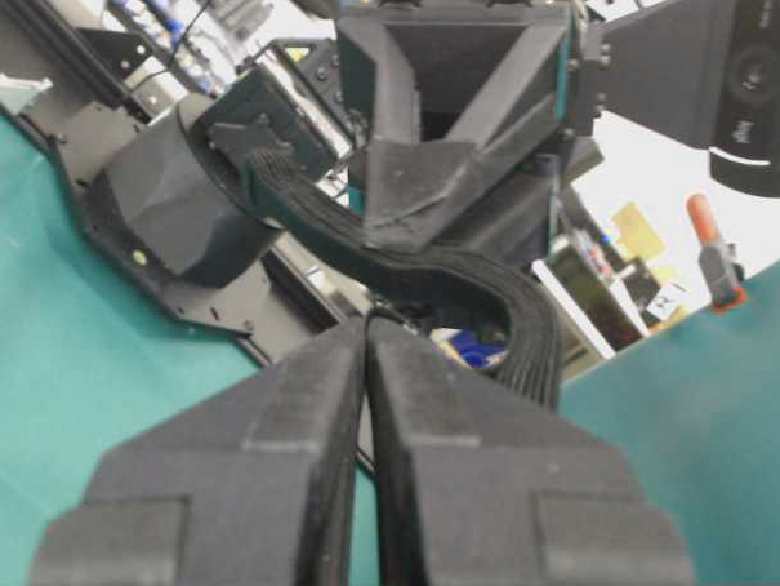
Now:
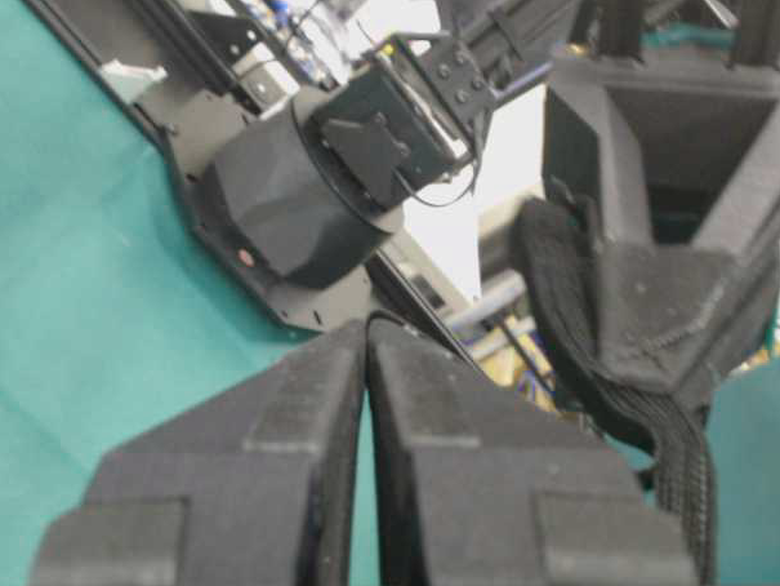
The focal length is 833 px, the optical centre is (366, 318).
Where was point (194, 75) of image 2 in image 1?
[84, 89]
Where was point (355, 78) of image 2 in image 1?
[237, 82]
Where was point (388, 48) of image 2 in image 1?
[268, 54]
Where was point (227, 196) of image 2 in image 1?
[119, 201]
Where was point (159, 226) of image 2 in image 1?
[50, 230]
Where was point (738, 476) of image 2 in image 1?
[624, 443]
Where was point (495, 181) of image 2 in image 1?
hidden
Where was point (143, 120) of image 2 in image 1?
[31, 130]
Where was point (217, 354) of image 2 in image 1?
[113, 350]
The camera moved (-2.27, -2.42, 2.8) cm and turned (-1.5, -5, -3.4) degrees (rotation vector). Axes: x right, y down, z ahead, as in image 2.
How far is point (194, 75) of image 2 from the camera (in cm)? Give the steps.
Same point in image 1: (84, 89)
Lens distortion: small
Corrected for the turn = (84, 89) rotated by (1.5, 5, 3.4) degrees = (175, 57)
Disparity in x = 175 - 194 = -19 px
Pixels from centre = 175 - 366 = -191 px
Depth = (focal length * move right - pixels from centre * move ahead) / disparity = (833 * (-2.27) - (-191) * 2.8) / (-19) = (-1890.91 - (-534.8)) / (-19) = -1356.11 / (-19) = 71.4 cm
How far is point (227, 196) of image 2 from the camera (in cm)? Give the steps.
Same point in image 1: (119, 201)
Lens distortion: small
Corrected for the turn = (119, 201) rotated by (1.5, 5, 3.4) degrees = (203, 169)
Disparity in y = 169 - 196 = -27 px
Pixels from centre = 169 - 318 = -149 px
Depth = (focal length * move down - pixels from centre * move ahead) / disparity = (833 * (-2.42) - (-149) * 2.8) / (-27) = (-2015.86 - (-417.2)) / (-27) = -1598.66 / (-27) = 59.2 cm
